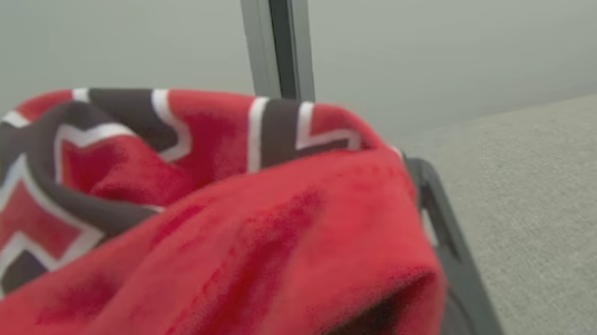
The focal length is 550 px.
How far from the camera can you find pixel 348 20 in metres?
0.65

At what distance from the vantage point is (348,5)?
644mm

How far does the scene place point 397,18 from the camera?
0.67 meters

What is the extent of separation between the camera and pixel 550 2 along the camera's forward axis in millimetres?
716

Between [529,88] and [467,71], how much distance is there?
12.5cm

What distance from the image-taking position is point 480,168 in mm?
359

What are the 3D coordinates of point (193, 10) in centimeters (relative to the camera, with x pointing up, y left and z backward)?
(16.6, 10.9, -59.8)

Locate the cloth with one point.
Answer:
[160,308]

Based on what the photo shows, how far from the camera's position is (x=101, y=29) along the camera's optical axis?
58.3 centimetres

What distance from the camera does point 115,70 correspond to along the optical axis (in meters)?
0.61

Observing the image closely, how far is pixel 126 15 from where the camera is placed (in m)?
0.58

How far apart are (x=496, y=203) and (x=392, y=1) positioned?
40.5 centimetres

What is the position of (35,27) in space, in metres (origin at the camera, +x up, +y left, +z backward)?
(0.135, 0.248, -0.566)
